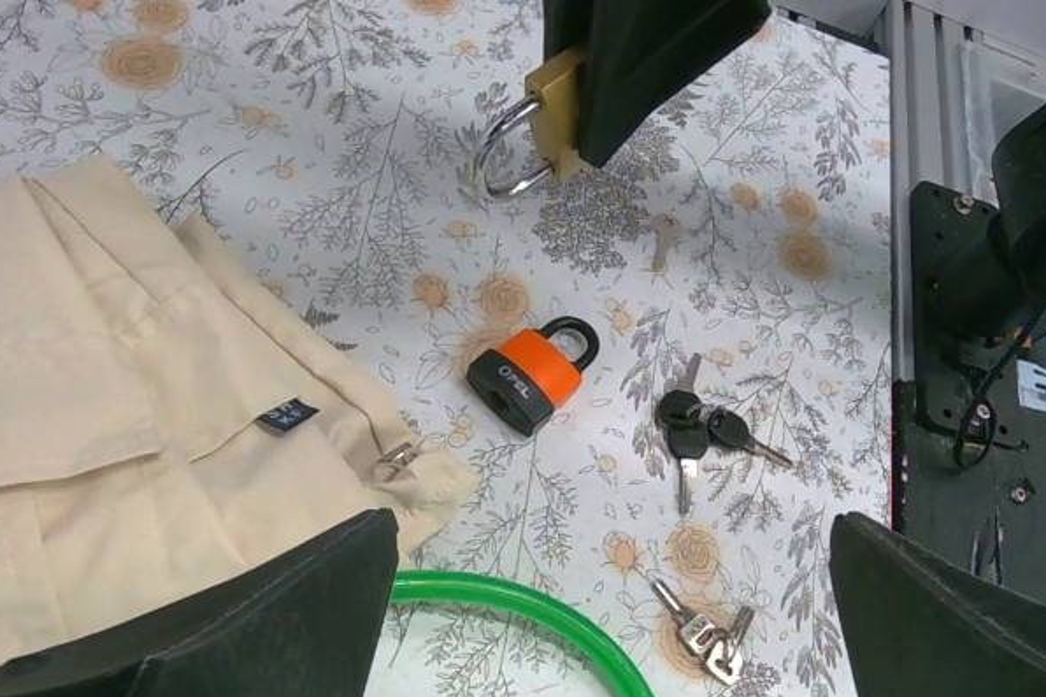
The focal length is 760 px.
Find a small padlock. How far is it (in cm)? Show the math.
Position in the image: (520, 376)
Endpoints: (513, 339), (570, 396)
Span in pixels = sqrt((570 - 513)**2 + (396 - 339)**2) = 81 px
Real span ~ 4.1 cm
Distance from the camera = focal length * real span / span in pixels = 760 * 4.1 / 81 = 38.5 cm
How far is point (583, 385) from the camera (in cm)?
41.0
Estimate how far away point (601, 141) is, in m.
0.272
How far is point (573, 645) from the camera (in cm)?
35.2
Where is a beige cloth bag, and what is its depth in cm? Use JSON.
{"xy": [92, 352], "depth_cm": 29.6}
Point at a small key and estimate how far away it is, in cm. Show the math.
Position in the image: (727, 425)
Endpoints: (707, 417), (790, 467)
Span in pixels = sqrt((790 - 707)**2 + (467 - 417)**2) = 97 px
Real span ~ 5.4 cm
Distance from the camera = focal length * real span / span in pixels = 760 * 5.4 / 97 = 42.3 cm
